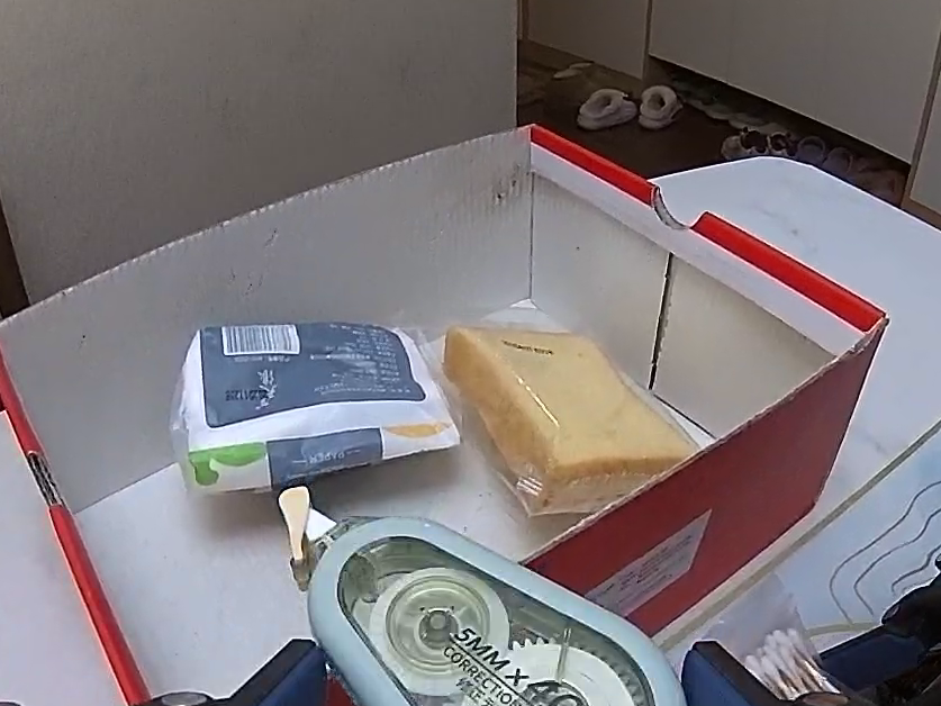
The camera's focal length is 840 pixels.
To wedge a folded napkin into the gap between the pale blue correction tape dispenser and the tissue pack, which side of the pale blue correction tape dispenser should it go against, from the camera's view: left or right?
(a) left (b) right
a

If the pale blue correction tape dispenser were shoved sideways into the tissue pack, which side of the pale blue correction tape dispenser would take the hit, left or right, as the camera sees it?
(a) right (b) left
b

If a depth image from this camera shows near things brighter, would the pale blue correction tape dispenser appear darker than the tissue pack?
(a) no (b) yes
a

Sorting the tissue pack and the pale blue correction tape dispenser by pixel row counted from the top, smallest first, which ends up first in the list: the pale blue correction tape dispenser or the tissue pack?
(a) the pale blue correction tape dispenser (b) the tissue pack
b

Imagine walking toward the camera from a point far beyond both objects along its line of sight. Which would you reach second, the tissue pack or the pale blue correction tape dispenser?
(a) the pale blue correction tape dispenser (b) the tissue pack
a

